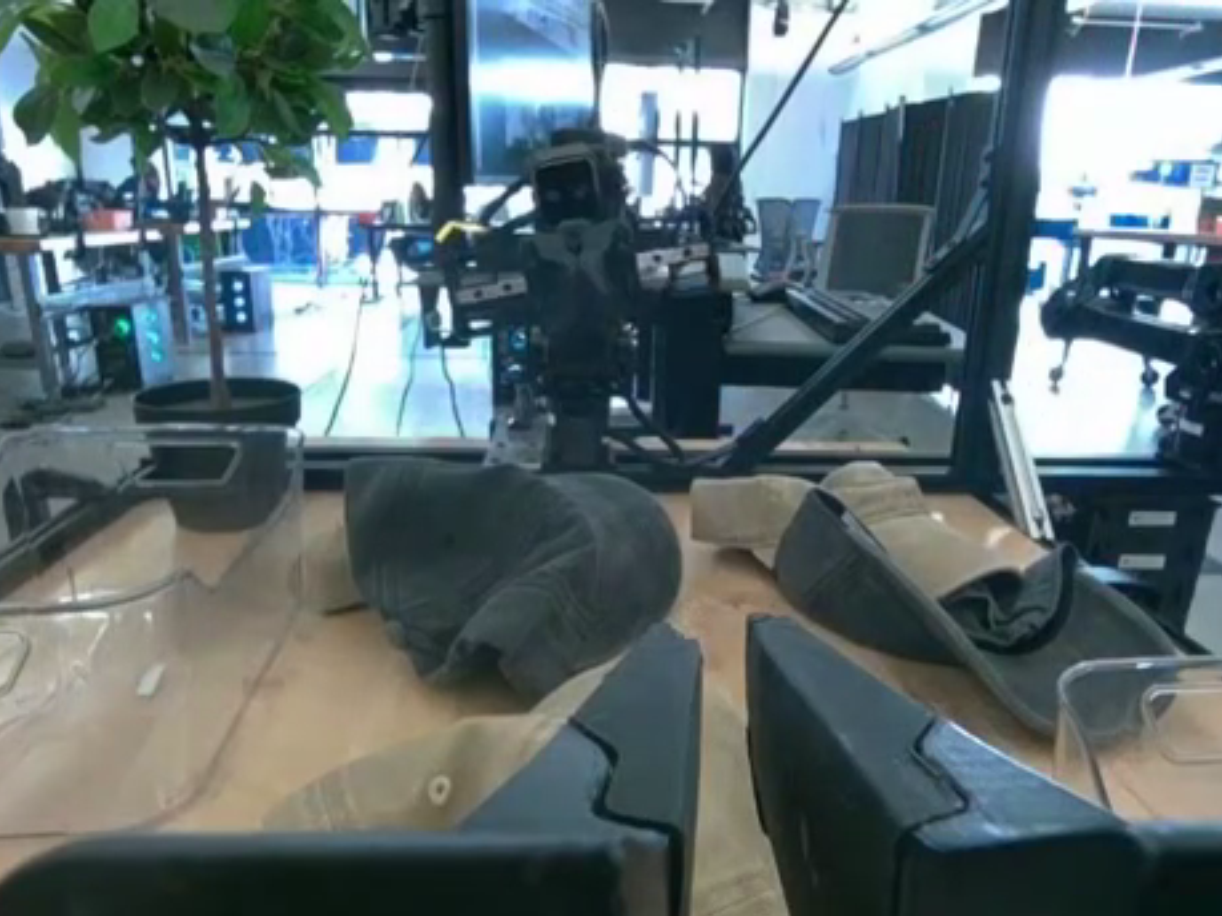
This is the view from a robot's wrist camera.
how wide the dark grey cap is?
113 millimeters
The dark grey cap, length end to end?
183 millimeters
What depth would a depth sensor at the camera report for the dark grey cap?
451 millimeters
